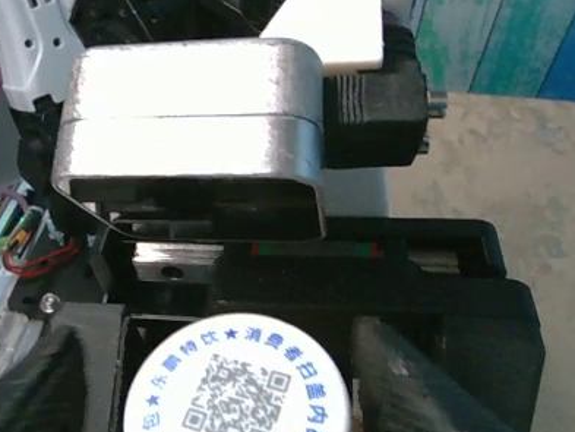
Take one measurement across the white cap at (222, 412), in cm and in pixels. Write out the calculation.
True size ≈ 2.8 cm
Edge pixels: (125, 412), (350, 412)
Apparent size = 350 − 125 = 225 px
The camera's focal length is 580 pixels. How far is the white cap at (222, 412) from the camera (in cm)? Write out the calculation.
Distance from the camera = focal length × true size ÷ apparent size = 580 × 2.8 ÷ 225 = 7.2 cm
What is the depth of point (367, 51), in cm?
9.3
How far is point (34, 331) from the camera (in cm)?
42.7
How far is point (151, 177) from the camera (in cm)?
8.4
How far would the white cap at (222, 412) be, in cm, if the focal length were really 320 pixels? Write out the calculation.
Distance from the camera = focal length × true size ÷ apparent size = 320 × 2.8 ÷ 225 = 4.0 cm
